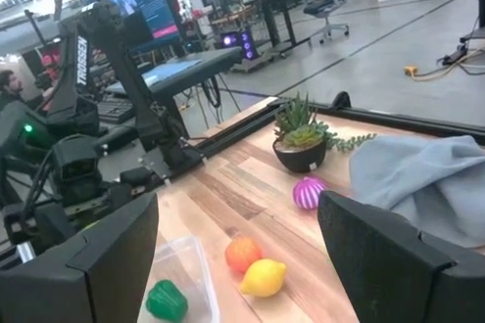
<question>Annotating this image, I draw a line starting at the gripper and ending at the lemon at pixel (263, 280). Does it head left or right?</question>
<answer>right</answer>
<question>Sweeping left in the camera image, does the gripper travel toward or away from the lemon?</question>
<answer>away from</answer>
